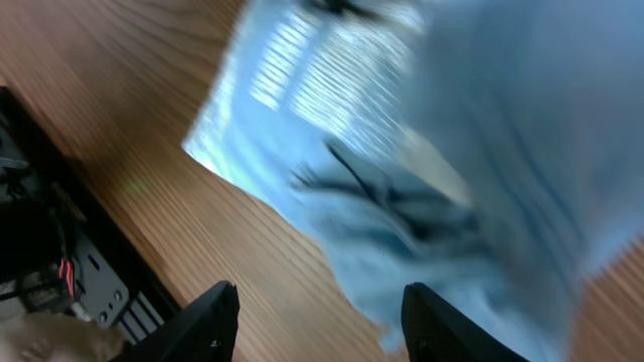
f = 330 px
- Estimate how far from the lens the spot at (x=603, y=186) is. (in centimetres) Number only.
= 13.9
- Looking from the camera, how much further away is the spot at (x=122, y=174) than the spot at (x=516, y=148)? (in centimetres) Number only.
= 12.9
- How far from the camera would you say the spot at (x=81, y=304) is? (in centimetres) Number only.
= 29.9
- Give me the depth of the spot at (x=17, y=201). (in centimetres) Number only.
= 26.0
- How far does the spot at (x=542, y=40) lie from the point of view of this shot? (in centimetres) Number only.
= 13.8
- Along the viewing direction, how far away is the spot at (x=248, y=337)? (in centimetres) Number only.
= 25.6
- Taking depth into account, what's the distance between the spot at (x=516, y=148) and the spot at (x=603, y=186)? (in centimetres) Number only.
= 3.8
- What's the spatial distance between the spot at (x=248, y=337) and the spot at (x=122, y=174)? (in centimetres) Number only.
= 17.2
